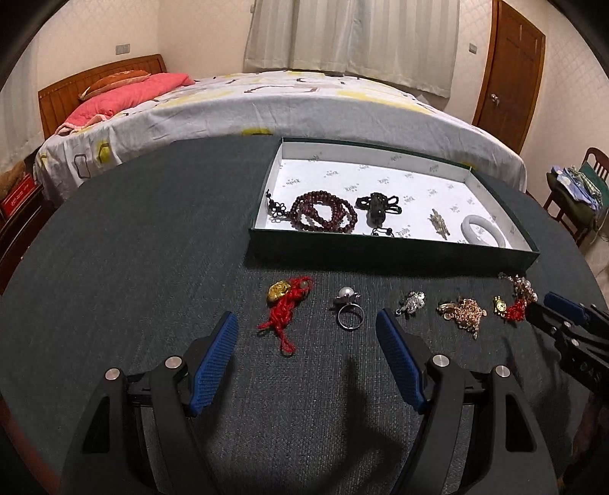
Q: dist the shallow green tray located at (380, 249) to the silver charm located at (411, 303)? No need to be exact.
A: 5 cm
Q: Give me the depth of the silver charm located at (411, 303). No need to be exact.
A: 16 cm
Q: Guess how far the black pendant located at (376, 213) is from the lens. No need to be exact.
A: 23 cm
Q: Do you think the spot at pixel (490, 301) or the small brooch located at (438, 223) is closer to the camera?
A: The spot at pixel (490, 301)
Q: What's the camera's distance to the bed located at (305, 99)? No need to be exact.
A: 46 cm
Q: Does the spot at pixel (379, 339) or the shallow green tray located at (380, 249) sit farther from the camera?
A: The shallow green tray located at (380, 249)
